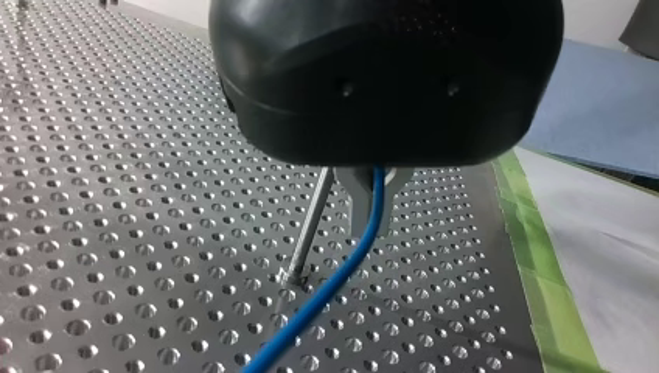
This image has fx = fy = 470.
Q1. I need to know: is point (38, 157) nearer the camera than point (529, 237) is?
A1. yes

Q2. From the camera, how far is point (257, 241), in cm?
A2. 29.0 cm

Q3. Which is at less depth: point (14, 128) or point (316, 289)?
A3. point (316, 289)

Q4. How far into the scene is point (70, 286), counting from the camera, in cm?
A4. 22.1 cm

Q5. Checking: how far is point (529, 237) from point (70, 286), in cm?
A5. 35.0 cm

